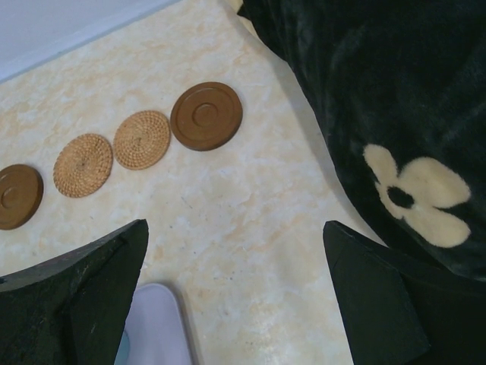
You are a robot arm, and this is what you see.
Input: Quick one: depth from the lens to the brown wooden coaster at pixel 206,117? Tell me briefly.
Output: It's 43.5 centimetres away.
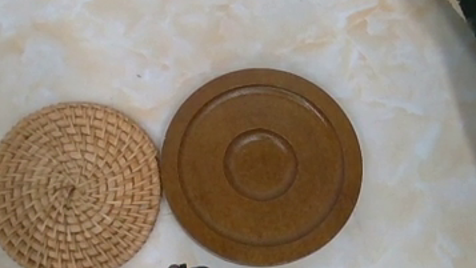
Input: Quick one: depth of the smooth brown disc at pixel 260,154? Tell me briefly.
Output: It's 28.8 centimetres away.
